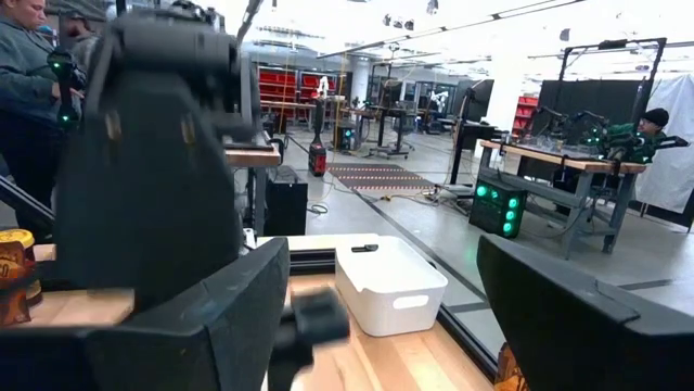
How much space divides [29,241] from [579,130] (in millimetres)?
4279

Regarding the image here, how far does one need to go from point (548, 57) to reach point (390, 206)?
9.748 ft

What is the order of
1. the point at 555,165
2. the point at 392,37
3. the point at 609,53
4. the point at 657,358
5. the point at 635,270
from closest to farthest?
the point at 657,358 → the point at 635,270 → the point at 555,165 → the point at 609,53 → the point at 392,37

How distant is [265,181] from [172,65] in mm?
2374

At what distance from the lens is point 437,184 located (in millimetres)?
5092

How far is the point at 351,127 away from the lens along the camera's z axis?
5.69 meters

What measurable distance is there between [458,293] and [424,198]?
95.38 inches

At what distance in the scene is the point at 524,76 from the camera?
4804mm

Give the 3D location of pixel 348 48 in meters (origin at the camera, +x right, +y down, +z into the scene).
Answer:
(0.042, -2.214, 5.342)

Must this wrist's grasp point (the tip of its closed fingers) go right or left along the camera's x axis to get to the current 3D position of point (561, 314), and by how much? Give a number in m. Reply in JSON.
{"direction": "right", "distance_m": 0.033}

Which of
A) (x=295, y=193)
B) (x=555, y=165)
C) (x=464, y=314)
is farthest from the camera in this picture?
(x=555, y=165)

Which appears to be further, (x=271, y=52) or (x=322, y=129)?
(x=322, y=129)

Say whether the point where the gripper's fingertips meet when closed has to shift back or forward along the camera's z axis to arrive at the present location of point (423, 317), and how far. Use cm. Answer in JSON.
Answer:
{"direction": "forward", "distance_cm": 44.3}

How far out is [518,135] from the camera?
389.0 centimetres

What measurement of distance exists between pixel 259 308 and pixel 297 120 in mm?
5632

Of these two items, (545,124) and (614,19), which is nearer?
(545,124)

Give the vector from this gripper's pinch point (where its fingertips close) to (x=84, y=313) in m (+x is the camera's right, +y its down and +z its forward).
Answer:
(-0.402, 0.160, 0.411)

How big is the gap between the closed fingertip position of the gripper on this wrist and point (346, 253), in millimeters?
587

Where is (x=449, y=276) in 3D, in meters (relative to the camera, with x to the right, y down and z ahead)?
(0.775, 0.617, 2.621)

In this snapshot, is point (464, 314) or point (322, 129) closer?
point (464, 314)

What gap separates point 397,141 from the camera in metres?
5.88

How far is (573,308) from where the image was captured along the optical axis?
6.8 centimetres

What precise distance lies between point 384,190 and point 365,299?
4.34 meters

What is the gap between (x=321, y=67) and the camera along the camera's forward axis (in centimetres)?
536.2

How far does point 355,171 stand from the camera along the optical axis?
17.537 feet

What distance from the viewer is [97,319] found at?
0.51m

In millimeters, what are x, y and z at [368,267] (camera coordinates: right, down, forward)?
(45, 150, 716)
